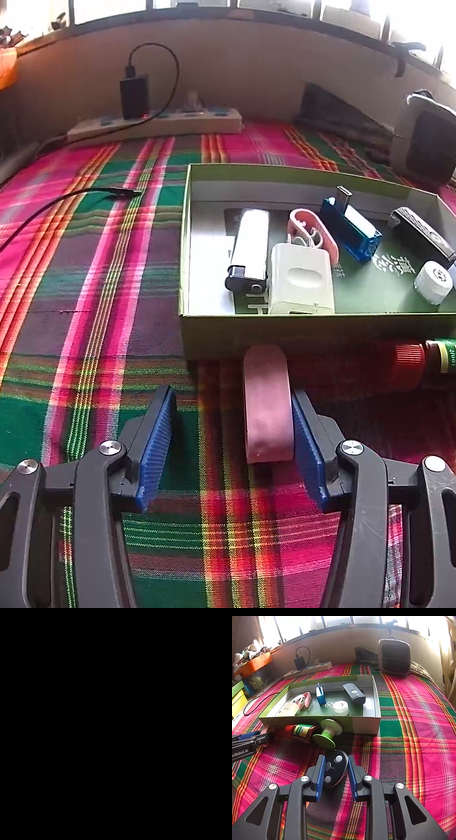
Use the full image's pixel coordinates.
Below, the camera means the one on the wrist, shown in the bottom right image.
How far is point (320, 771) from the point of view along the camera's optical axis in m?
0.085

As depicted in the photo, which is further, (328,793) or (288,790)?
(328,793)

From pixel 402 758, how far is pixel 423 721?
96 mm

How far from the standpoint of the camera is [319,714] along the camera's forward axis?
0.668ft

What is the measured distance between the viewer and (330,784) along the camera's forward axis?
0.332 feet

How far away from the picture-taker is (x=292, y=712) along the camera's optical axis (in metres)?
0.193

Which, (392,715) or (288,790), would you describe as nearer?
(288,790)

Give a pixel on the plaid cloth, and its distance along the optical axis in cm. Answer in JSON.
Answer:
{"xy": [421, 726], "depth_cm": 15.3}

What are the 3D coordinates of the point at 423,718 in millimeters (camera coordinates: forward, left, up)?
(165, -159, 21)

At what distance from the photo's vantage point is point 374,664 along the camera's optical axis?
16.00 inches

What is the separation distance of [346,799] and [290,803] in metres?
0.074

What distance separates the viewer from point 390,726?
0.533 ft

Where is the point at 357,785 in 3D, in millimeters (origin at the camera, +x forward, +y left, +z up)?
(69, -10, -41)

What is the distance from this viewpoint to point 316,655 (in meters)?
0.460

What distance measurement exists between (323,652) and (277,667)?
0.338 metres

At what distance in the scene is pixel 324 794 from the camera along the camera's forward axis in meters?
0.106

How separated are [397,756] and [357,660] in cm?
49.1

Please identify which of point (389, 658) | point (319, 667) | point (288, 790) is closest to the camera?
point (288, 790)

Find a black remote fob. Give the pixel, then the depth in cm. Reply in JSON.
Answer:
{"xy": [335, 767], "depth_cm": 10.8}
